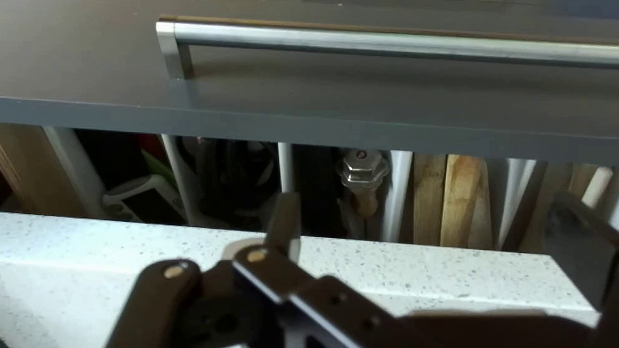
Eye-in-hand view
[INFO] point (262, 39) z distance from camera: 25.4 centimetres
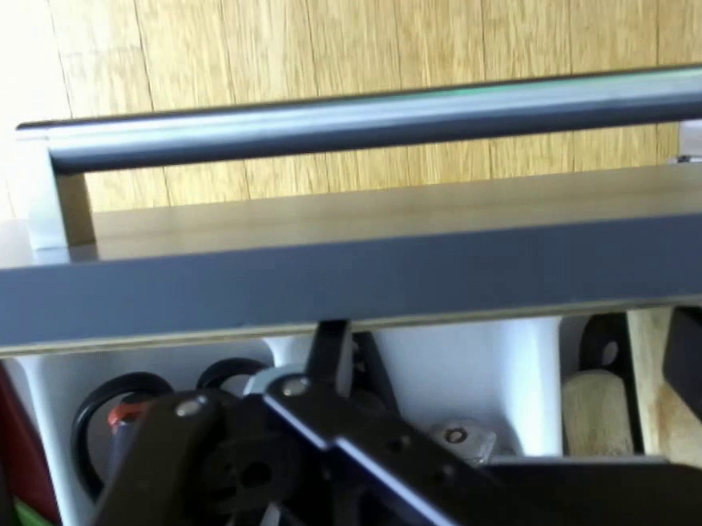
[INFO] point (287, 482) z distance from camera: 11.7 centimetres
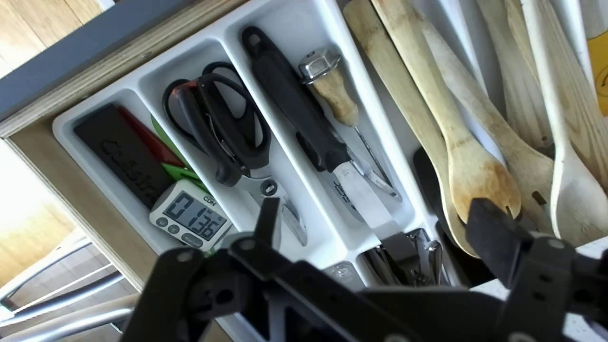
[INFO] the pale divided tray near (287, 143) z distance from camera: 32.9 centimetres
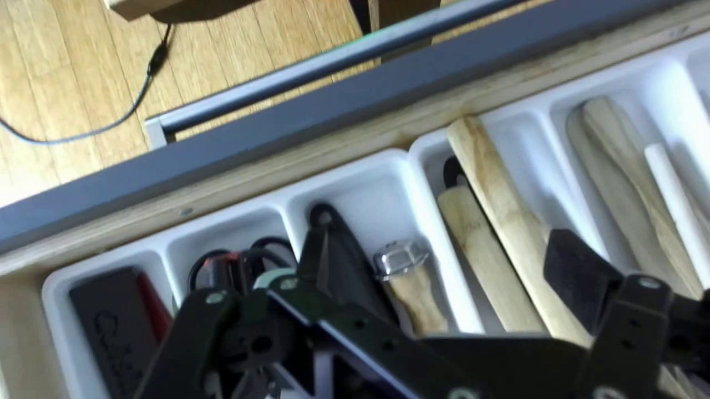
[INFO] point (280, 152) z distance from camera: 23.9 centimetres
